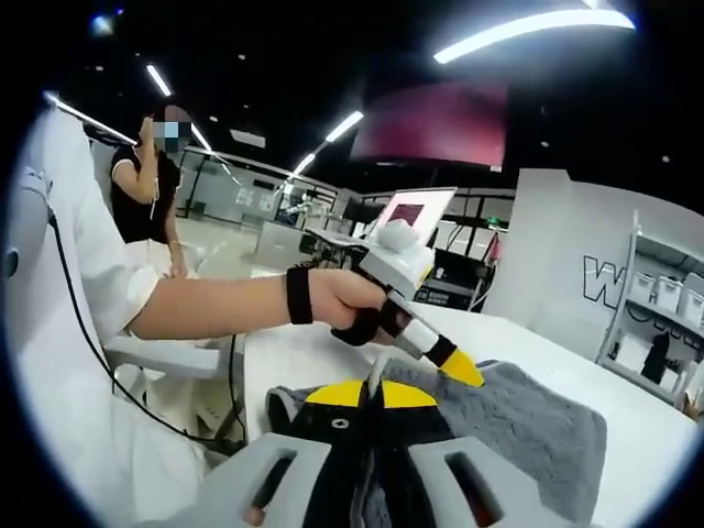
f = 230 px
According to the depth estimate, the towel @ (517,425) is 16 cm from the camera.
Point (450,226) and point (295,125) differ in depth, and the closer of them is point (295,125).
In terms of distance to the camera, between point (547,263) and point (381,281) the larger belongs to point (547,263).
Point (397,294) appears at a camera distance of 24 cm.
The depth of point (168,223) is 67 cm.
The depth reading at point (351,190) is 501 cm.
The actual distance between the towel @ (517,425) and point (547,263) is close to 283 cm.
